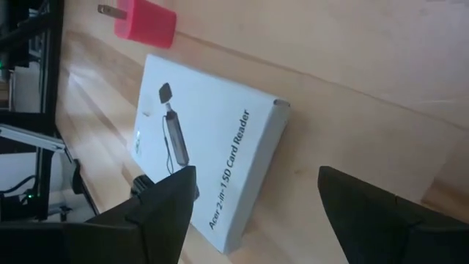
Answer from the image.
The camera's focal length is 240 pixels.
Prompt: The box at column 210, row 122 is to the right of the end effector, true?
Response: No.

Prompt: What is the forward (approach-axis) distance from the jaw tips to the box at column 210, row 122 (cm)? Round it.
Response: 3 cm.

